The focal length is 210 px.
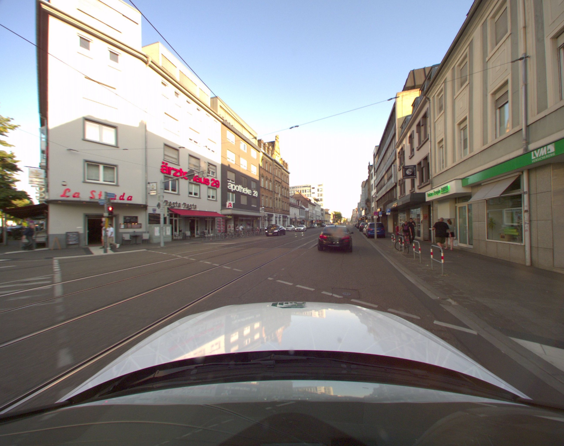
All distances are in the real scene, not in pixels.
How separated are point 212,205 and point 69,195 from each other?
1396cm

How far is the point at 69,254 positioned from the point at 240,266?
39.0ft

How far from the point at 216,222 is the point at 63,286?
2322 cm

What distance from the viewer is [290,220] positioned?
62155mm

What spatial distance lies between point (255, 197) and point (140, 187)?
74.8 feet

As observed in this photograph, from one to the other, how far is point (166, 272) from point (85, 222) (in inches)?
572

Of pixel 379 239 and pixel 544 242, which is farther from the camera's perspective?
pixel 379 239

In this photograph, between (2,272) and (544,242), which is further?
(2,272)

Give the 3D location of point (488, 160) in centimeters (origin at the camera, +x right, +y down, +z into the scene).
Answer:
(898, -269, 935)

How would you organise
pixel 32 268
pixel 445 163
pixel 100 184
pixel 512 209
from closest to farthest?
pixel 32 268 → pixel 512 209 → pixel 445 163 → pixel 100 184

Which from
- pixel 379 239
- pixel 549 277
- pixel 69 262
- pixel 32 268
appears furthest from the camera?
pixel 379 239

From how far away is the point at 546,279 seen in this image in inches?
217

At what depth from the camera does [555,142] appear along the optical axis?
576 cm

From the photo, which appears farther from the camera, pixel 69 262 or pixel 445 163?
pixel 445 163

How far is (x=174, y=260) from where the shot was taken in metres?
9.17

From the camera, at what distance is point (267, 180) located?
46.3m

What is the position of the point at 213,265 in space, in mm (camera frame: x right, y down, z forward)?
(-2700, 1618, 7853)

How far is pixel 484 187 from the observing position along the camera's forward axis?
9.31 m

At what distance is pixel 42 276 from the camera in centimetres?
656

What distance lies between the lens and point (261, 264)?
7.97 m

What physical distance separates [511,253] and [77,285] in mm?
14244

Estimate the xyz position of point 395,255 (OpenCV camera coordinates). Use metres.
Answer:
(5.41, 1.65, 10.46)

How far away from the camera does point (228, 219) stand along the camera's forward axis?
31.2 metres
